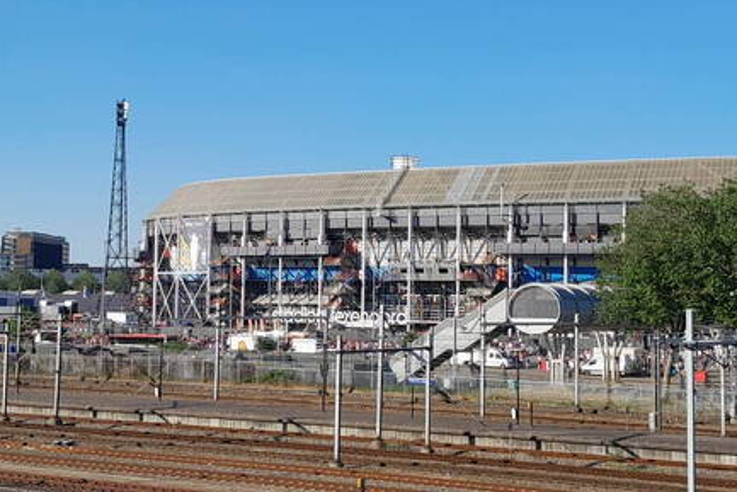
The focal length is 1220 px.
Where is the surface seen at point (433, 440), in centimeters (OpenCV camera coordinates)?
(235, 701, 4398)

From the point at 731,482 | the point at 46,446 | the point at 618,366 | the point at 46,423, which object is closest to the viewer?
the point at 731,482

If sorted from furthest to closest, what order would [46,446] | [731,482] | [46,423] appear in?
[46,423] > [46,446] > [731,482]

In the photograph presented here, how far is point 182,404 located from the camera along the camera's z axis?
5384 centimetres

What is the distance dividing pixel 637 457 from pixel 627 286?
56.7 ft

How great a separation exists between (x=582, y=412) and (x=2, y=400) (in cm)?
2596

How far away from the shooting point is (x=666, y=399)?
5396 cm

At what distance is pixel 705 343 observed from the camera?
27336 mm

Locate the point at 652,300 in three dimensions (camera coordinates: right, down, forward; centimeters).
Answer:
(1257, 242, 5342)

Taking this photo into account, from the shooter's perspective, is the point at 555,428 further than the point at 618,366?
No

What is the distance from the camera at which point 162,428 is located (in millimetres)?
49005

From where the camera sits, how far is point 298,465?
123ft

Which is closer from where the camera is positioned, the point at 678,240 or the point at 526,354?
the point at 678,240

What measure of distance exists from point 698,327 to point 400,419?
17.9 meters

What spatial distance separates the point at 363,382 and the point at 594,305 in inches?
623

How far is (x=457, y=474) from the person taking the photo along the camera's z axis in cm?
3581

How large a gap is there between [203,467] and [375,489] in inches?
269

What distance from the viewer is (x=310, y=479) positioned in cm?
3486

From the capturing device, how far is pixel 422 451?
41.5m

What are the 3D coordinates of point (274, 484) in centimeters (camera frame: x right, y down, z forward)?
(-259, 664, 3411)

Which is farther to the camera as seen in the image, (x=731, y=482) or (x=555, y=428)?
(x=555, y=428)

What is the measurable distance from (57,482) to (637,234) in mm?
31225

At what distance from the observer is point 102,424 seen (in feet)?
166
